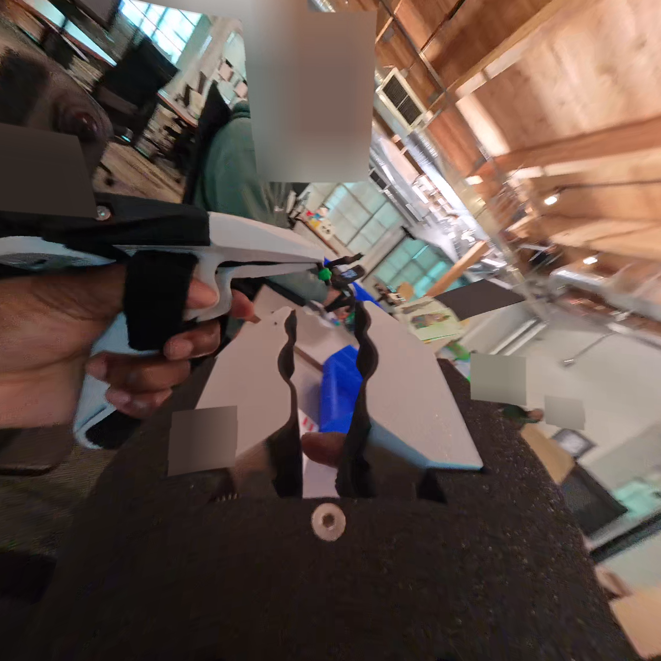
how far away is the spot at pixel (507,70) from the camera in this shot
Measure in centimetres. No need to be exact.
The depth is 297 cm.

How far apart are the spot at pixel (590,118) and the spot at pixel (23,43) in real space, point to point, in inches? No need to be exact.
Roughly 166 in in a straight line.

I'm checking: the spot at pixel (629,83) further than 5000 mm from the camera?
No.

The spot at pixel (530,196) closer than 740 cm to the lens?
Yes.

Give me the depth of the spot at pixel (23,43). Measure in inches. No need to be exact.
Its depth is about 5 in.

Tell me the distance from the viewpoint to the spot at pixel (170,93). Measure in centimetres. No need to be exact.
About 402 cm from the camera.

